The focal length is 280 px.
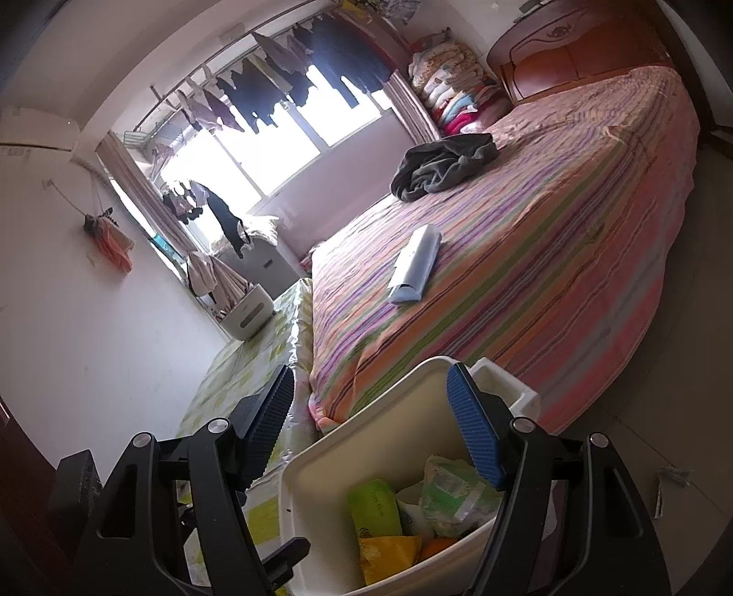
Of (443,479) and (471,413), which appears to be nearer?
(471,413)

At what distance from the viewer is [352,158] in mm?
2594

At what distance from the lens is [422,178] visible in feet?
2.929

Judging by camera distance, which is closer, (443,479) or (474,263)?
(443,479)

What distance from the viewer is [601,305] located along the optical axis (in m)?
0.362

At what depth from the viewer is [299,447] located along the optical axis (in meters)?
0.307

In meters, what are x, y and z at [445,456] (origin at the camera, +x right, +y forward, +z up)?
(0.080, 0.252, -0.162)

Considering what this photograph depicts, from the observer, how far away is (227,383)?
2.284 feet

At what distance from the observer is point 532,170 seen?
46.3 centimetres

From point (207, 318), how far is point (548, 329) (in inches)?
72.52

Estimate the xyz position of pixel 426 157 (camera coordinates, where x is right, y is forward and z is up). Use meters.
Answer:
(0.204, 0.894, 0.502)

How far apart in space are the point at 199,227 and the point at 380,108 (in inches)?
84.63

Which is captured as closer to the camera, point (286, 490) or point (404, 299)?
point (286, 490)

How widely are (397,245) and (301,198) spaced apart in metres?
2.314

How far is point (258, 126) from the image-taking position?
6.660 ft

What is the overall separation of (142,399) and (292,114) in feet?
8.984

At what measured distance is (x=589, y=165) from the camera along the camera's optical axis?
0.346 meters
